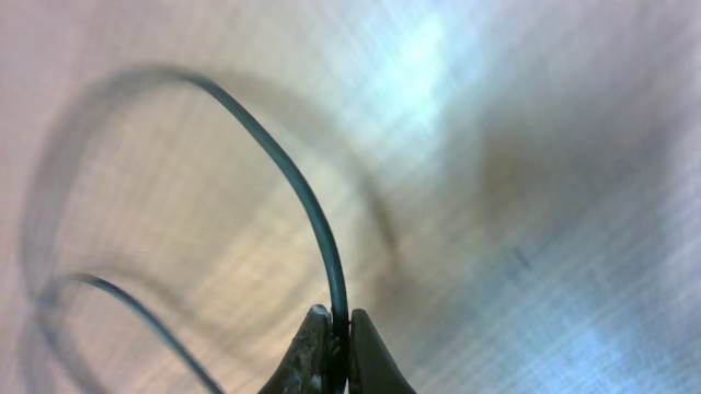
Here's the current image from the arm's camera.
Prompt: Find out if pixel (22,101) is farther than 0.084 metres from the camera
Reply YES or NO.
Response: YES

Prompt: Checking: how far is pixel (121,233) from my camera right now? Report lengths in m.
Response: 0.175 metres

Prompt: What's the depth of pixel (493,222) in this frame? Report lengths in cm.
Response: 11.7 centimetres

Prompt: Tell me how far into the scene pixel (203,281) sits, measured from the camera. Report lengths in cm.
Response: 16.2 centimetres

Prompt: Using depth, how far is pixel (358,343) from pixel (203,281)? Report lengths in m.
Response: 0.114 metres

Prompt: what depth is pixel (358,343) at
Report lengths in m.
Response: 0.072 metres

